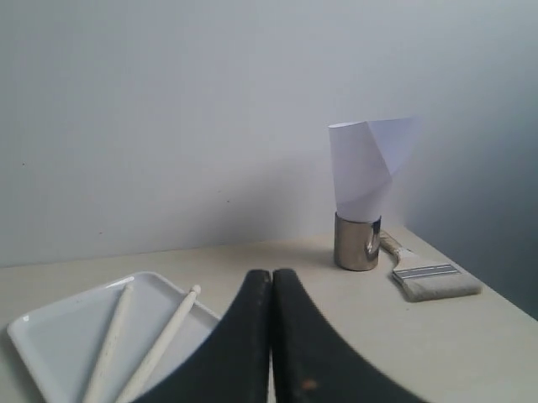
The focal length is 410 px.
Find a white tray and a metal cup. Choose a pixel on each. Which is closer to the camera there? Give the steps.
White tray: pixel (46, 340), depth ≈ 48.1 cm
Metal cup: pixel (357, 240), depth ≈ 60.9 cm
Comparison: 48.1 < 60.9
Closer to the camera: white tray
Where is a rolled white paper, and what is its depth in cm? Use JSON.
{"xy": [367, 166], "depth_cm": 54.4}
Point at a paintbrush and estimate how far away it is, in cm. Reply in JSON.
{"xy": [429, 278], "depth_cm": 58.0}
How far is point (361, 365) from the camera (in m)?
0.07
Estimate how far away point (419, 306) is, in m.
0.54
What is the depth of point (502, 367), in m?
0.43
